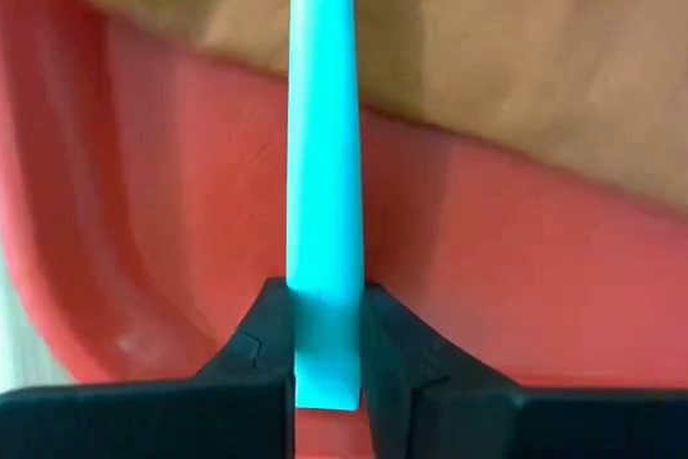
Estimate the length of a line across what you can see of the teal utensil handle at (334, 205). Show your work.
True span ≈ 1.7 cm
Endpoints: (287, 205), (361, 205)
Apparent span = 361 - 287 = 74 px
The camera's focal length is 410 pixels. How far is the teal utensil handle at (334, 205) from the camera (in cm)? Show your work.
Depth = focal length · true span / apparent span = 410 · 1.7 / 74 = 9.4 cm
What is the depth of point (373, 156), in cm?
10.2
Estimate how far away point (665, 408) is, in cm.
3.5
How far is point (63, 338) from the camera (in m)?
0.11
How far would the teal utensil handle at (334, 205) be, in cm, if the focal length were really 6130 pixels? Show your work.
Depth = focal length · true span / apparent span = 6130 · 1.7 / 74 = 140.8 cm
